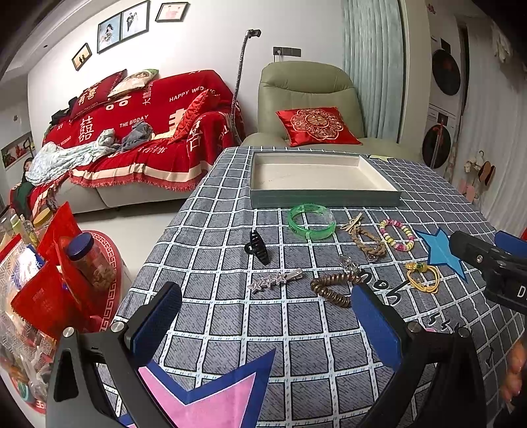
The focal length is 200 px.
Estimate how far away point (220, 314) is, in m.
0.196
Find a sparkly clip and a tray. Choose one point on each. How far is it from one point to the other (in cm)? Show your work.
Sparkly clip: at (279, 278), depth ≈ 22.8 cm
Tray: at (284, 180), depth ≈ 42.5 cm
Offset in the image plane ≈ 15.9 cm
Depth offset = 42.5 - 22.8 = 19.7 cm
Distance = √(offset in the image plane² + depth offset²) = √(15.9² + 19.7²) = 25.3 cm
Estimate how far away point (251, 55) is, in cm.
135.2
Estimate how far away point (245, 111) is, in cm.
164.1
